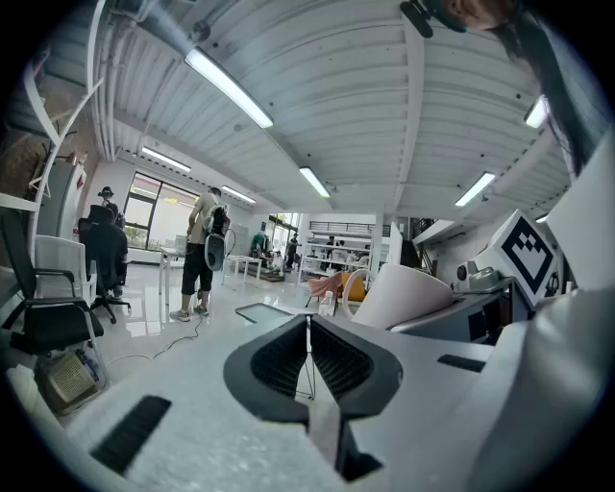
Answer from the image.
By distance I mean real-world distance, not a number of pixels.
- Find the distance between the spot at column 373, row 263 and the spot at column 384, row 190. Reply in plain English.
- It's about 196 cm.
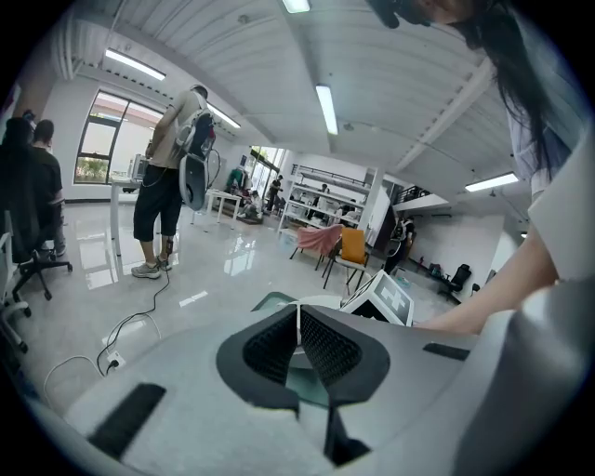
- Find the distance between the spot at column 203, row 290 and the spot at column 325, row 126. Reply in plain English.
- It's about 372 cm.
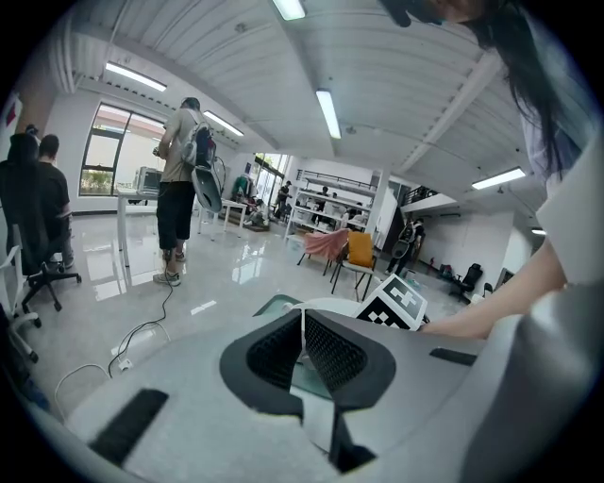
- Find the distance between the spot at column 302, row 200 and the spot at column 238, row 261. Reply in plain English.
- It's about 243 cm.
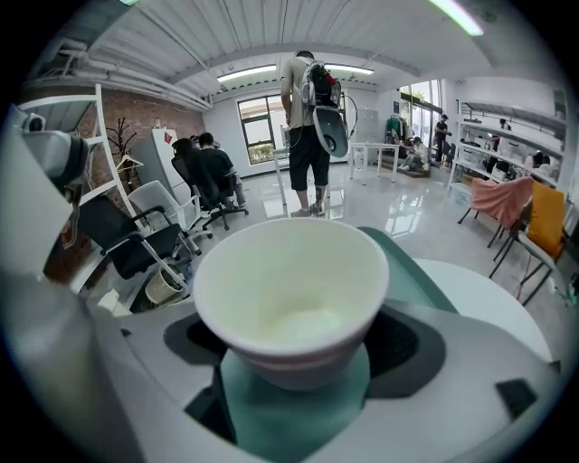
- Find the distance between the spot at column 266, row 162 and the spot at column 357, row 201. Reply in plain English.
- It's about 346 cm.
